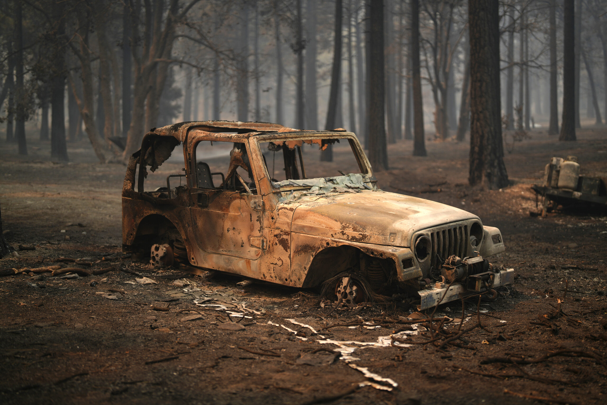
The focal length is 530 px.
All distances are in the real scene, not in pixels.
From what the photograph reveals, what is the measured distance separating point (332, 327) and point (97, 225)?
702cm

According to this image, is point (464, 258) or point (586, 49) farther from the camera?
point (586, 49)

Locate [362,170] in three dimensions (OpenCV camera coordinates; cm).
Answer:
(76, -41, 687)

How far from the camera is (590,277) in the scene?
22.2ft

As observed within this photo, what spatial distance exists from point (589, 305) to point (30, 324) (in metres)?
5.47

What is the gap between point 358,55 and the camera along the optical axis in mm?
45438

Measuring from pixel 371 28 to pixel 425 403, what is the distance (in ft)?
58.0

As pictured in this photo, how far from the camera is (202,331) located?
4.79 m

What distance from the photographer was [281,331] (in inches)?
191

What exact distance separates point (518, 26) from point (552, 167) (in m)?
21.9

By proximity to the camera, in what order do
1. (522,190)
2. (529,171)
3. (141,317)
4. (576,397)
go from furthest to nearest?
(529,171)
(522,190)
(141,317)
(576,397)

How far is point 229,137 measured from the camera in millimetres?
6031

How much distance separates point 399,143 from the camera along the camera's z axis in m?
32.0

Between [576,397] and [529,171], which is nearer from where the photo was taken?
[576,397]

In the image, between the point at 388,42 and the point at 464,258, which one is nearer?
the point at 464,258

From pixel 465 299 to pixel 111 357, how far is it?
351cm

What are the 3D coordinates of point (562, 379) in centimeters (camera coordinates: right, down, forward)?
(182, 124, 372)

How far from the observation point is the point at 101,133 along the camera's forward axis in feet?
123

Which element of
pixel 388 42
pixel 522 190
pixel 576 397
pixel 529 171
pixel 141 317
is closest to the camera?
pixel 576 397

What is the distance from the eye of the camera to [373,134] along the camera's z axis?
1875 cm

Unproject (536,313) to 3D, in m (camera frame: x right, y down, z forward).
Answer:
(2.34, 1.11, 5.33)

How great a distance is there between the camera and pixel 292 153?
6938 mm

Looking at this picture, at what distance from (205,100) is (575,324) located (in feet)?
213
